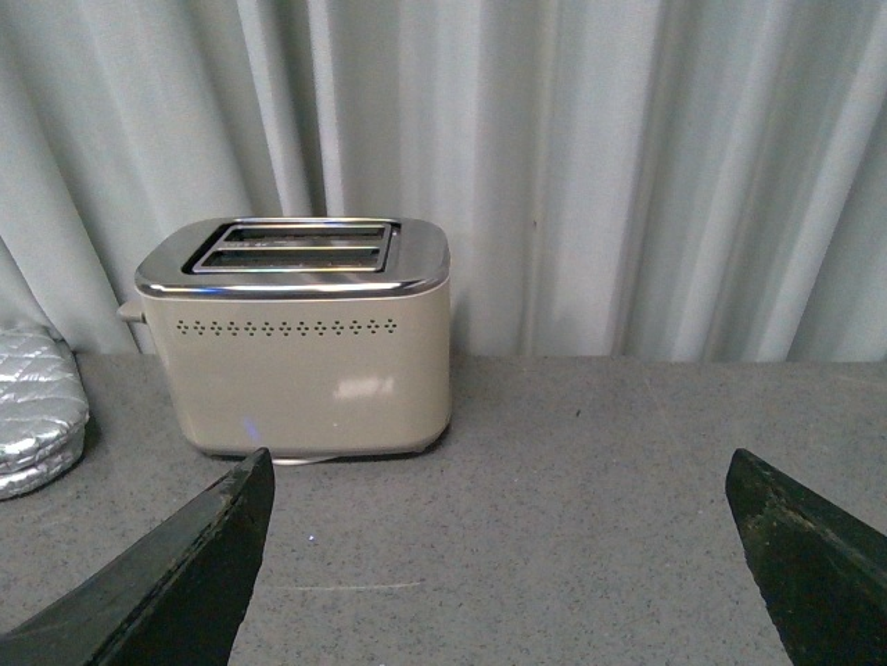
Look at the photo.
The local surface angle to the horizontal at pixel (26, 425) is 1°.
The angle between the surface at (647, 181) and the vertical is 1°.
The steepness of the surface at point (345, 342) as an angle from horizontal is 89°.
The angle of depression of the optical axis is 29°.
